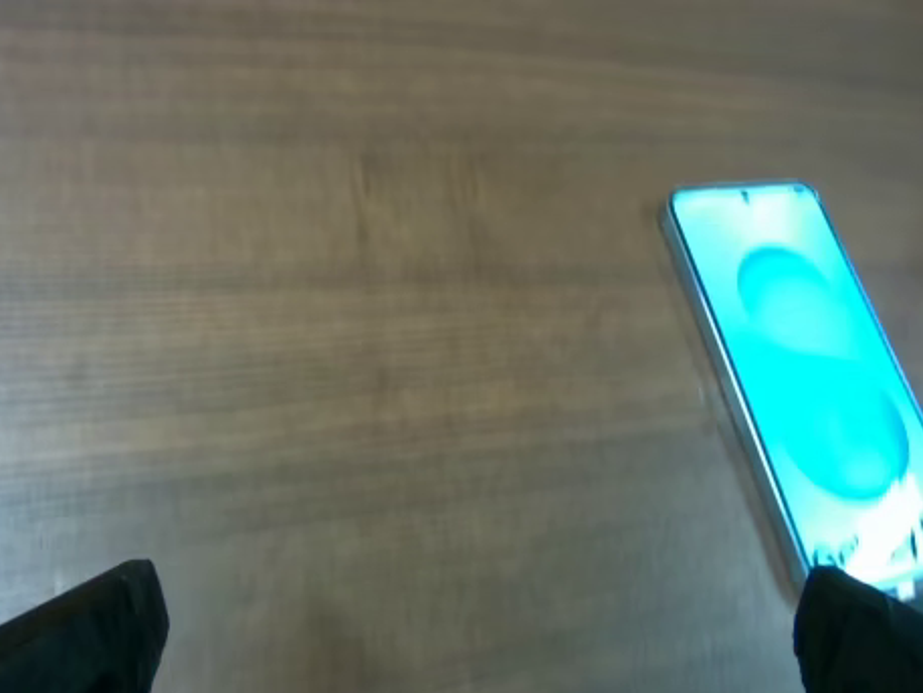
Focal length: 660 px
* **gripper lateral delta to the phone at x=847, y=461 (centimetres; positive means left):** -11.6
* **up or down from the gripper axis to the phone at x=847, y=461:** down
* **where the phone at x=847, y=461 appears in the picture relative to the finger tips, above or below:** above
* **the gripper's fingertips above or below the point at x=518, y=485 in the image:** below
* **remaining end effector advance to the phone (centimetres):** 10.5
